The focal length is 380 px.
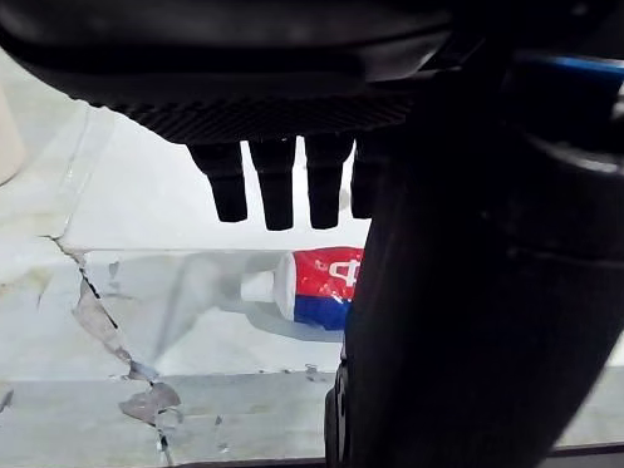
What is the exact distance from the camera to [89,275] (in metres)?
0.207

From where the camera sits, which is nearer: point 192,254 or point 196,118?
point 196,118

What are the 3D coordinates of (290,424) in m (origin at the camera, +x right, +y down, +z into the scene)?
(-0.013, 0.117, 0.233)

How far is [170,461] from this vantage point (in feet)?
0.859

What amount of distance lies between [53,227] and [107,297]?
0.219 ft

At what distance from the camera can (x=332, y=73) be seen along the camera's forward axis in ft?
0.179

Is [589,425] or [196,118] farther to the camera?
[589,425]

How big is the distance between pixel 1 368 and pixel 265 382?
0.391 ft

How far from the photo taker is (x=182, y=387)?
0.186m

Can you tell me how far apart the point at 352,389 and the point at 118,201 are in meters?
0.234

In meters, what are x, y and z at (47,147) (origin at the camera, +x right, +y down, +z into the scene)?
(-0.197, -0.064, 0.277)

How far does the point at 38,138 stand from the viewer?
11.14 inches

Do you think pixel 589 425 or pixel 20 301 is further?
pixel 589 425

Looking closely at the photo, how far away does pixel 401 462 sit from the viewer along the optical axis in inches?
2.49

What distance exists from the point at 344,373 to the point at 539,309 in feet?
0.139

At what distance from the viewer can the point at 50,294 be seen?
19.5cm

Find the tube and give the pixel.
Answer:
(315, 290)

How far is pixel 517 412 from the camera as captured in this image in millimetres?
51
